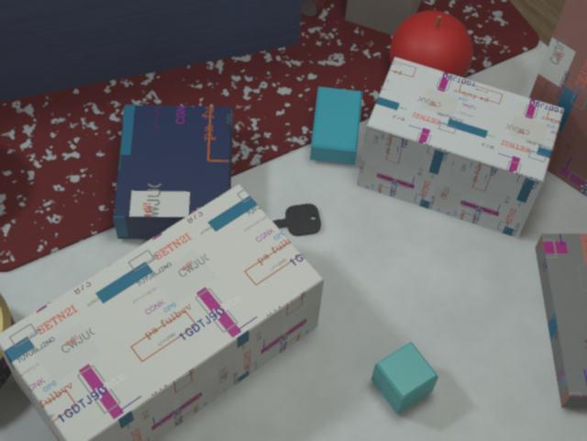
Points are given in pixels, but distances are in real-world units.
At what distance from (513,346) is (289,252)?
0.537ft

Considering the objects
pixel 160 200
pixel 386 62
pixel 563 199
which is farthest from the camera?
pixel 386 62

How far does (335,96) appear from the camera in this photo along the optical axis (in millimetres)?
734

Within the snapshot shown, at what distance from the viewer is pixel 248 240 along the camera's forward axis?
619 mm

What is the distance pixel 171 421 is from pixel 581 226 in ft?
1.02

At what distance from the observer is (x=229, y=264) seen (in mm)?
610

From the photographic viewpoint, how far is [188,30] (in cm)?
73.4

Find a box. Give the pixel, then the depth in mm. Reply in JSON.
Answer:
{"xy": [458, 146], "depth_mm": 654}

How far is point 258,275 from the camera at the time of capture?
60.7 centimetres

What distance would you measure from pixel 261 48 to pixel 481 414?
0.32 meters

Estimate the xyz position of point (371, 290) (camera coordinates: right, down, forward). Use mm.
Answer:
(52, 46, 680)

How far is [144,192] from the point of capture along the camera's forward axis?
26.55 inches

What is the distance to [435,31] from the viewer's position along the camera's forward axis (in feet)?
2.37

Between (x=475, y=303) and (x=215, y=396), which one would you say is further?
(x=475, y=303)

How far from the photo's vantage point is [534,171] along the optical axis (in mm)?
646

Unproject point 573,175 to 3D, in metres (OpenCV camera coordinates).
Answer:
(0.195, -0.032, 0.717)

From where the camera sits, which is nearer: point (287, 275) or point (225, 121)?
point (287, 275)

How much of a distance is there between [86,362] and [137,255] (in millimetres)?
72
